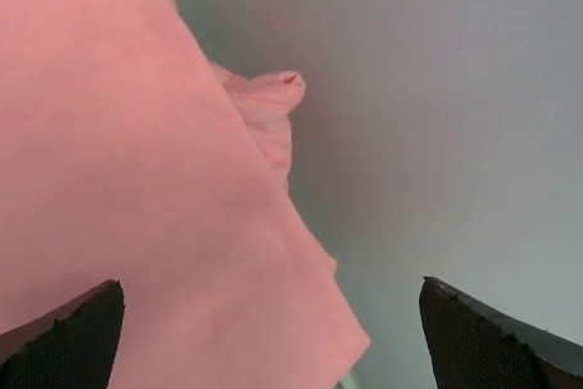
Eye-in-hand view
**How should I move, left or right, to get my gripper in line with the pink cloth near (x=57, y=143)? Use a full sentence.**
From the hand's current position, the pink cloth near (x=57, y=143) is to the left.

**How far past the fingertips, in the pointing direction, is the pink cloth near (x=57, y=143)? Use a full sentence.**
Measured along the approach axis, the fingertips are short of the pink cloth near (x=57, y=143) by 2.6 inches.

